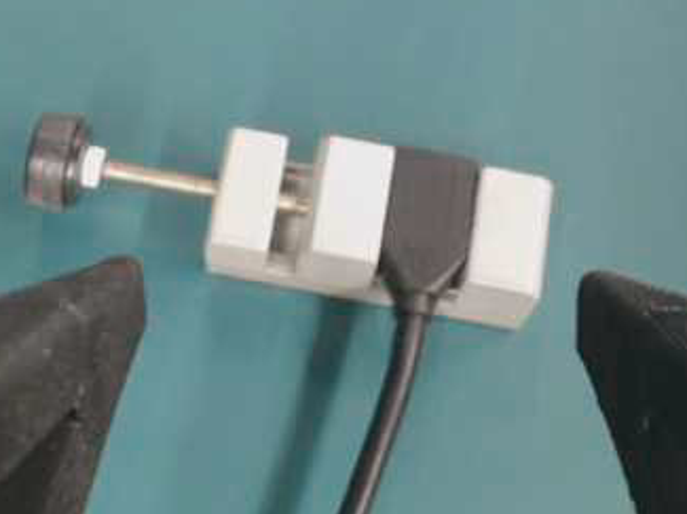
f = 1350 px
the black knob @ 62,161 distance from the point at 569,64 (cm):
12
the female connector @ 379,231 range from camera (cm):
26
the point at 580,70 or the black knob @ 62,161 nearer camera:
black knob @ 62,161
spatial distance the point at 432,191 to the point at 269,273 (cm):
4
